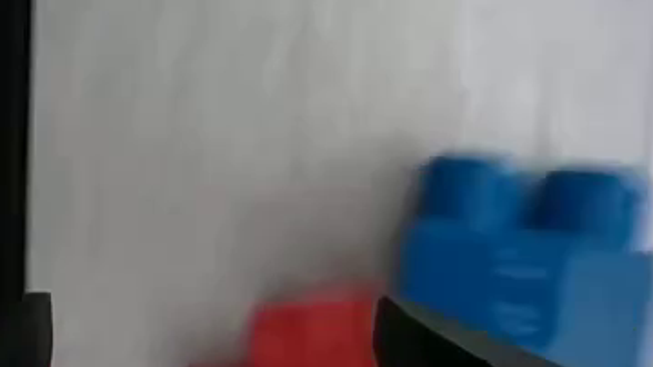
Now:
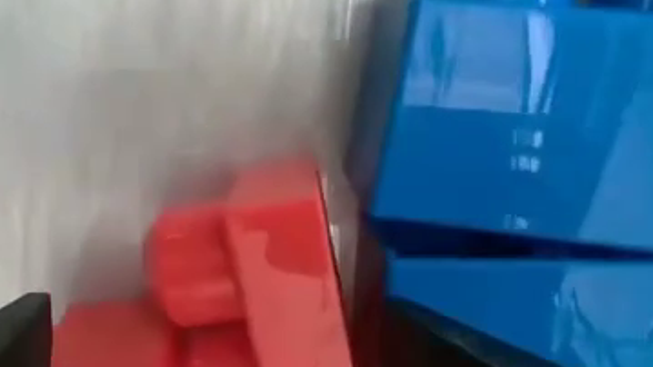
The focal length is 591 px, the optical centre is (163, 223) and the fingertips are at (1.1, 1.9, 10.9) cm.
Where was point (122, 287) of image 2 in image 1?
[226, 356]
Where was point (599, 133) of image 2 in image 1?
[549, 296]
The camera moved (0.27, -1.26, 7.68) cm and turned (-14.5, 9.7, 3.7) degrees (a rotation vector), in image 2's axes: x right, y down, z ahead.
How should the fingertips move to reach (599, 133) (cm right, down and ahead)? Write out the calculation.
Same point in image 1: (549, 296)
Lens distortion: small
Without the rotation = (549, 296) rotated by (14.5, -9.7, -3.7) degrees = (420, 126)
Disparity in x = 420 - 599 = -179 px
Pixels from centre = 420 - 163 = 257 px
Depth = (focal length * move right - pixels from centre * move ahead) / disparity = (591 * 0.27 - 257 * 7.68) / (-179) = (159.57 - 1973.76) / (-179) = -1814.19 / (-179) = 10.1 cm
Right of the camera: about 7.6 cm
Down from the camera: about -1.6 cm
Offset = (right, down, depth) - fingertips = (7.6, -1.6, 10.1) - (1.1, 1.9, 10.9) = (6.5, -3.5, -0.8) cm
Between the fingers? no
